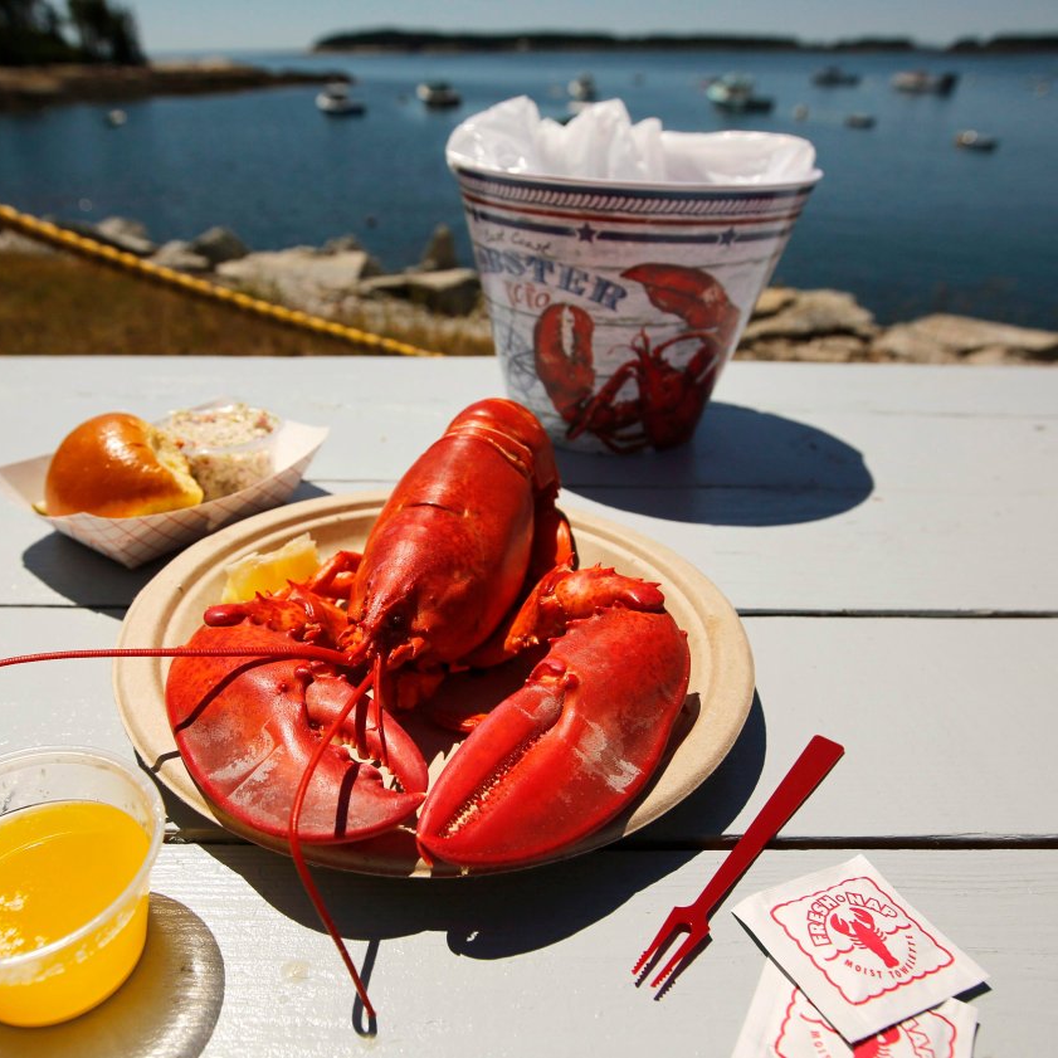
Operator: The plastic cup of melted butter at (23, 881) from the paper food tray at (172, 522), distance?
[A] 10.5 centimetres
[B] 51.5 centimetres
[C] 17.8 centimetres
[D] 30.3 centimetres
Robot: [C]
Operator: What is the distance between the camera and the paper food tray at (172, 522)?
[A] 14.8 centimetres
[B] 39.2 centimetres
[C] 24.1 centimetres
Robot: [B]
